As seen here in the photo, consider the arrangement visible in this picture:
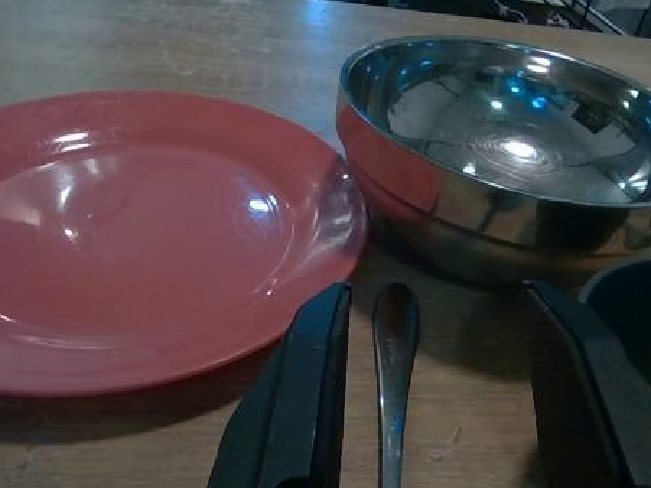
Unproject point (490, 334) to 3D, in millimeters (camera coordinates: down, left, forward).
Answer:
(37, -67, 235)

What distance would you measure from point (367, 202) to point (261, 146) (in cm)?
8.0

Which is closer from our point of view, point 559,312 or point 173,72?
point 559,312

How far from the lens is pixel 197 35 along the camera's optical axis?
480mm

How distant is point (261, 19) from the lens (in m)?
0.532

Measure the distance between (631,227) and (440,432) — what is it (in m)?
0.100

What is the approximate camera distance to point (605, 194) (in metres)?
0.270

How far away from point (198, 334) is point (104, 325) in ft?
0.110

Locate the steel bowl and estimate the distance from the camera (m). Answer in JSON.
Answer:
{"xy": [529, 159], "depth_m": 0.294}

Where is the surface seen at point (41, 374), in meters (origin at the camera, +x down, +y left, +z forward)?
(0.040, 0.087, 0.188)

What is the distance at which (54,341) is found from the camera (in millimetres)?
202

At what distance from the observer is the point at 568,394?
0.082 meters

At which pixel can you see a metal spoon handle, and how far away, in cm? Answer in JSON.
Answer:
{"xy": [393, 376], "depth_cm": 21.3}

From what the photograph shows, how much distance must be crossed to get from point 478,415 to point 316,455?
14.9 cm

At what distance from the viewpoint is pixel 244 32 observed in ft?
1.637

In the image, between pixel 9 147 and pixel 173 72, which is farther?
pixel 173 72

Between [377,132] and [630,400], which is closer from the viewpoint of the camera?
[630,400]

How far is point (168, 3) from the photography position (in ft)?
1.770

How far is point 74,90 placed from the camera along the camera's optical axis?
0.377 metres
